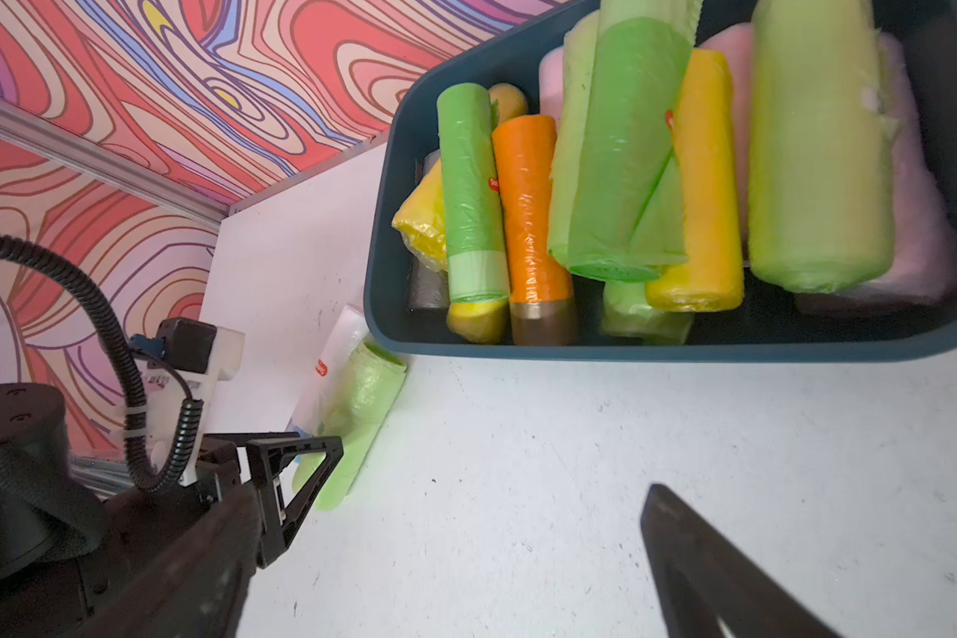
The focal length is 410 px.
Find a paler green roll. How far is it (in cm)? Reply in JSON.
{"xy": [475, 244], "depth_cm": 28.5}
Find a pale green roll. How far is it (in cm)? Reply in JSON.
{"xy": [369, 384], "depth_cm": 35.7}
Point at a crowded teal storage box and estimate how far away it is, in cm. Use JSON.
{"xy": [924, 1], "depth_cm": 20.0}
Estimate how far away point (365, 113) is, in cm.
53.6
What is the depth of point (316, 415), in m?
0.393
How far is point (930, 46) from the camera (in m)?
0.199
